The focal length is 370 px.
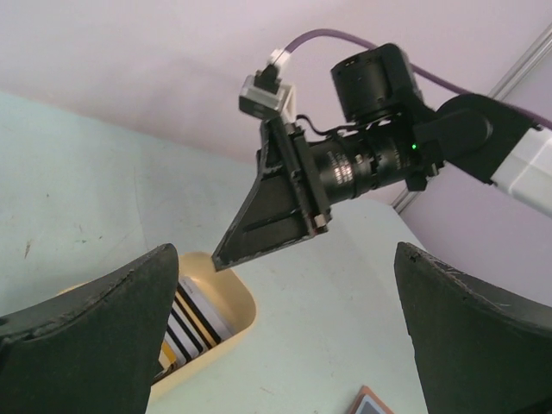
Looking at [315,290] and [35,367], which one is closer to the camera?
[35,367]

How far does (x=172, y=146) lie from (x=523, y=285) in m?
0.744

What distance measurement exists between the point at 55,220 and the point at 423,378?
38.6 centimetres

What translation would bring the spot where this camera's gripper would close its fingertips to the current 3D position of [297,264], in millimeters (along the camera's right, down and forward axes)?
(28, 67, 402)

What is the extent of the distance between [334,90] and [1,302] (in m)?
0.573

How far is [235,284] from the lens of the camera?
0.398m

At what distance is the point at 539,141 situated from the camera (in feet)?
0.855

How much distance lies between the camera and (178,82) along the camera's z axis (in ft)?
1.831

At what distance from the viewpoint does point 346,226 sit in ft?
2.425

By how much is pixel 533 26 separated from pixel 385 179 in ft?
2.314

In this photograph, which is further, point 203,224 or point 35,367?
point 203,224

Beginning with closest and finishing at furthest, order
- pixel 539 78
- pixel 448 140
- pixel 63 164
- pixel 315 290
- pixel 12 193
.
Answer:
pixel 448 140
pixel 12 193
pixel 63 164
pixel 315 290
pixel 539 78

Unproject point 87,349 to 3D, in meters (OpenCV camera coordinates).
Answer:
(-0.042, 0.032, 0.084)

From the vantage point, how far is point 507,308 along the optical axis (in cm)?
7.9

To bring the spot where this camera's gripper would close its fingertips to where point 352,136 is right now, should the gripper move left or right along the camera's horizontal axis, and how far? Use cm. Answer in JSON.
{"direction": "right", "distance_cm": 6.4}

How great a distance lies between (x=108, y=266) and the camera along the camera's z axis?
0.377 meters

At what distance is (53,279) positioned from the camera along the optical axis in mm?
338

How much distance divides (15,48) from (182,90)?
207mm

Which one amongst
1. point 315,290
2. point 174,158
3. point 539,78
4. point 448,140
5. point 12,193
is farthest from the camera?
point 539,78

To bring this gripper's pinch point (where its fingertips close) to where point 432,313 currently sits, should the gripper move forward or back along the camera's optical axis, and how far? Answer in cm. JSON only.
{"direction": "back", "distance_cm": 4.1}

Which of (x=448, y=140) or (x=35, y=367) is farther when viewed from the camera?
(x=448, y=140)

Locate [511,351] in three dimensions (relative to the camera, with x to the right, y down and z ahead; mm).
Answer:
(46, 28, 70)

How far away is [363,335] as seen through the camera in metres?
0.505

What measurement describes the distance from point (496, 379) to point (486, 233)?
0.863 metres

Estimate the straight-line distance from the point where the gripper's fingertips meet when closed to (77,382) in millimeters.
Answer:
86

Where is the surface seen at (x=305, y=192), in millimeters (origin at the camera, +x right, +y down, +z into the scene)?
(24, -12, 300)

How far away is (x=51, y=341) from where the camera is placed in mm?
72
